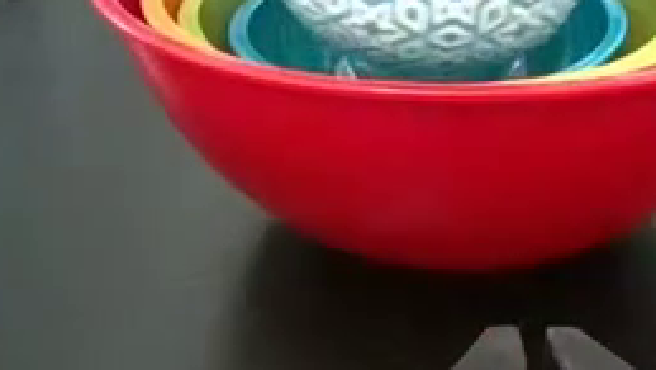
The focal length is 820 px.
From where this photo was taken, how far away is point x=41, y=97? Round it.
~44 centimeters.
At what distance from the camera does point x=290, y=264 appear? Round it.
~31 centimeters.
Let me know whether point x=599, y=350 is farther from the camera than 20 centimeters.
No.
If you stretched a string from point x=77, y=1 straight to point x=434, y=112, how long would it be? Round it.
~41 centimeters.
